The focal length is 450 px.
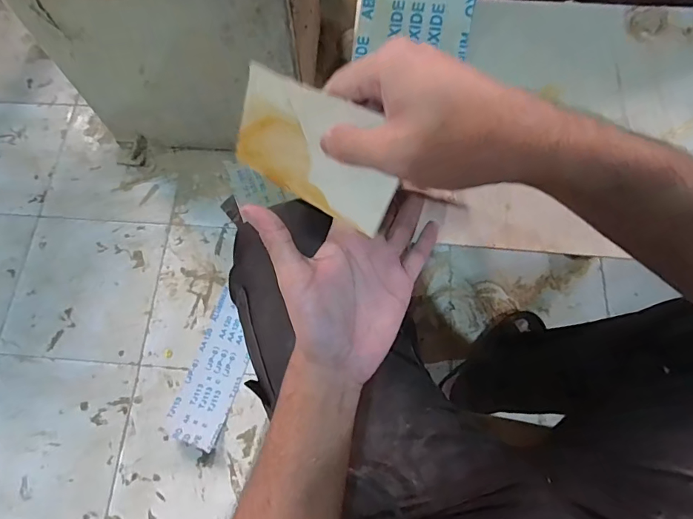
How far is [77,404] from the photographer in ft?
2.706

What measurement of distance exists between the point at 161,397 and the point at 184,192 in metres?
0.432

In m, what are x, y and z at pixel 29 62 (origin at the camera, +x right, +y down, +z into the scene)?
(-0.810, -0.503, 1.108)

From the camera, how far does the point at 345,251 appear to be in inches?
11.92

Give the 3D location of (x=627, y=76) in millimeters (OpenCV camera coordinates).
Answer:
(248, -162, 402)

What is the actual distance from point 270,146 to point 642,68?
1.144 ft

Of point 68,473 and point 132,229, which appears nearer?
point 68,473

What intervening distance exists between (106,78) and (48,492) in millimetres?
746

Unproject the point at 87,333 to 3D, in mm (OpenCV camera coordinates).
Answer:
(-515, 147, 868)

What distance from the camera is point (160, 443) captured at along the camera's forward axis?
2.606 feet

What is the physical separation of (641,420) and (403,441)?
228 millimetres

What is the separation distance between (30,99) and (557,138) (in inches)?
49.90

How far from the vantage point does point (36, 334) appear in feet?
2.862

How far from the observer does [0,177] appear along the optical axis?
987 mm

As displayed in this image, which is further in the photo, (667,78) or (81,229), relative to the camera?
(81,229)

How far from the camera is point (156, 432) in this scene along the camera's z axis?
80.0 centimetres

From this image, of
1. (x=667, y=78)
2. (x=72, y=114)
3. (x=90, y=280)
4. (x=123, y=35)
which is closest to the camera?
(x=667, y=78)

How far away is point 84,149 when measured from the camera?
0.997 meters

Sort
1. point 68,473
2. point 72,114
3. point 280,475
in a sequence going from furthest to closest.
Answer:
point 72,114
point 68,473
point 280,475

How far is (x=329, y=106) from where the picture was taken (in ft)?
0.821

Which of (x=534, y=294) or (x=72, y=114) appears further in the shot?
(x=72, y=114)

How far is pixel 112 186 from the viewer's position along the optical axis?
3.153ft

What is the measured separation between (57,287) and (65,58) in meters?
0.448
